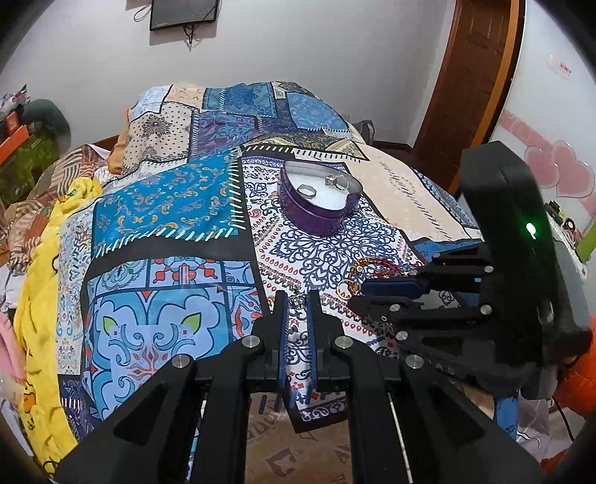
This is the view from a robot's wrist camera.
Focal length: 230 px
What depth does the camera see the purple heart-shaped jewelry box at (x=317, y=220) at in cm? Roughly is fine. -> 22 cm
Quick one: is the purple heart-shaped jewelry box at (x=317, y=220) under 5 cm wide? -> no
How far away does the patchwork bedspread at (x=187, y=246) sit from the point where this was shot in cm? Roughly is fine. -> 20 cm
